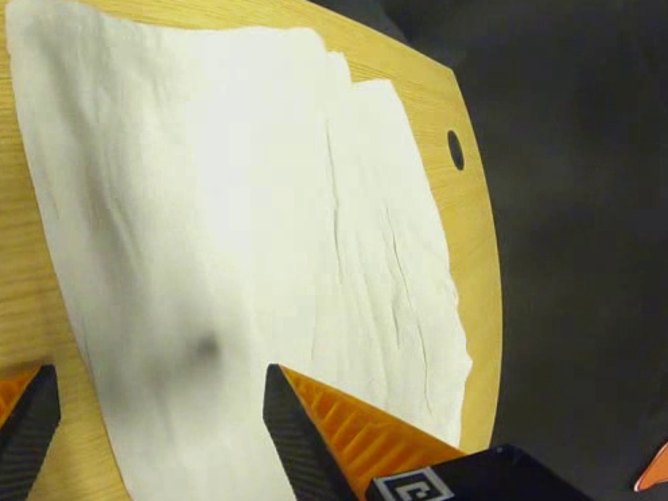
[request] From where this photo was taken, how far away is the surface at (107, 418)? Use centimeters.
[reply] Close to 15.2 centimeters.
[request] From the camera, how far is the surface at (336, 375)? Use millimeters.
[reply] 273 millimeters from the camera.
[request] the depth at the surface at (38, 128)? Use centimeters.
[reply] Approximately 13.4 centimeters.
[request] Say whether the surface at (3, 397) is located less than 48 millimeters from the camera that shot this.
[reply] no
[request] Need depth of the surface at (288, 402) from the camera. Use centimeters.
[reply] Maybe 13.9 centimeters.
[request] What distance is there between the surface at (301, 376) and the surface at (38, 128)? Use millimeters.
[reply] Around 151 millimeters.
